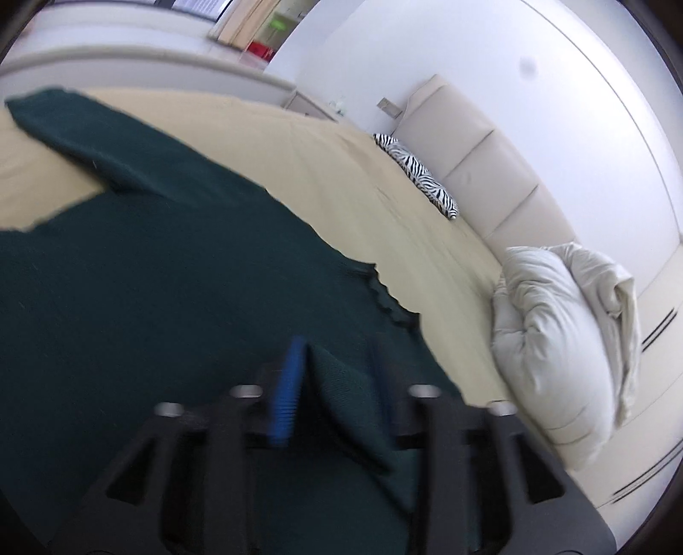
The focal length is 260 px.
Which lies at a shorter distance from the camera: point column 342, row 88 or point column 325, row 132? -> Point column 325, row 132, it seems.
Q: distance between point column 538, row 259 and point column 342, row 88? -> Around 177.3 cm, point to point.
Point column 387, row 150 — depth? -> It's about 122.7 cm away.
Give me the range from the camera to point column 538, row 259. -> Roughly 53.7 cm.
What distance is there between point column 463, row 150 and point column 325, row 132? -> Approximately 105.4 cm.
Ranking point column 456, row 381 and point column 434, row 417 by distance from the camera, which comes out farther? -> That would be point column 456, row 381.
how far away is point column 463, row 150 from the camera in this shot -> Approximately 133.3 cm.
